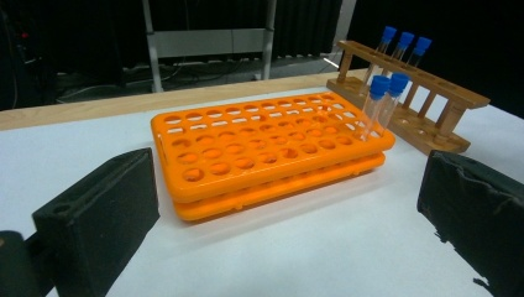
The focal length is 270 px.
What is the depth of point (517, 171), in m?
0.347
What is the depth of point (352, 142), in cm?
28.0
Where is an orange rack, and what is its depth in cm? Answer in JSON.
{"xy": [247, 151], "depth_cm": 25.0}
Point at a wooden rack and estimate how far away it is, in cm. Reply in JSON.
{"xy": [430, 135], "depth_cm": 37.2}
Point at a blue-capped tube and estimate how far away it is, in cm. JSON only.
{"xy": [378, 88], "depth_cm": 24.5}
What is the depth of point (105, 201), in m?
0.065
